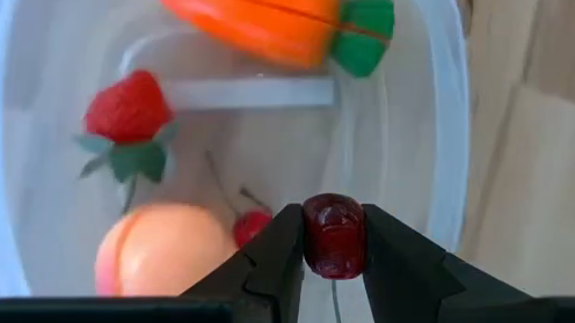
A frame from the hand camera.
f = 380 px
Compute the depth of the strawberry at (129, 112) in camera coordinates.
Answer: approximately 5.7 in
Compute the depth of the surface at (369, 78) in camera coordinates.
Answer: approximately 6.8 in
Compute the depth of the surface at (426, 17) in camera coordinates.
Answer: approximately 6.8 in
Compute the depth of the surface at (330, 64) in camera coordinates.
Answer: approximately 6.7 in
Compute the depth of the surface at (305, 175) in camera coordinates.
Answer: approximately 6.9 in
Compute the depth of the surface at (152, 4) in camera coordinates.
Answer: approximately 6.2 in
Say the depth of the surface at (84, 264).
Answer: approximately 6.5 in
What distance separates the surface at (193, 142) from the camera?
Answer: approximately 6.5 in
